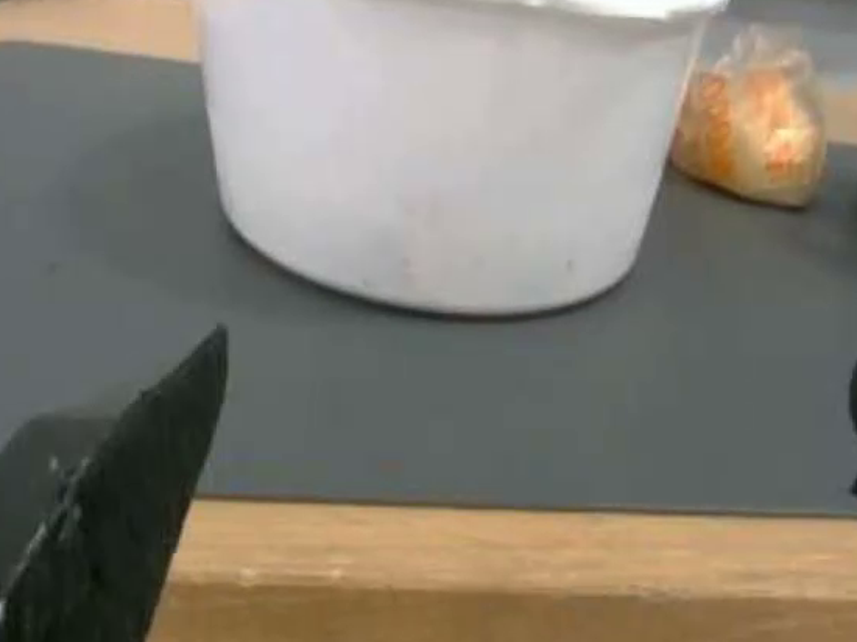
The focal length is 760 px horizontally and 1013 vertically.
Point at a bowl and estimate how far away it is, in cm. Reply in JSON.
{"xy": [432, 116], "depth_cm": 25.0}
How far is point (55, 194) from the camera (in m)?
0.328
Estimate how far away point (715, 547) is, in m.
0.219
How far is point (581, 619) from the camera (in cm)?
20.0
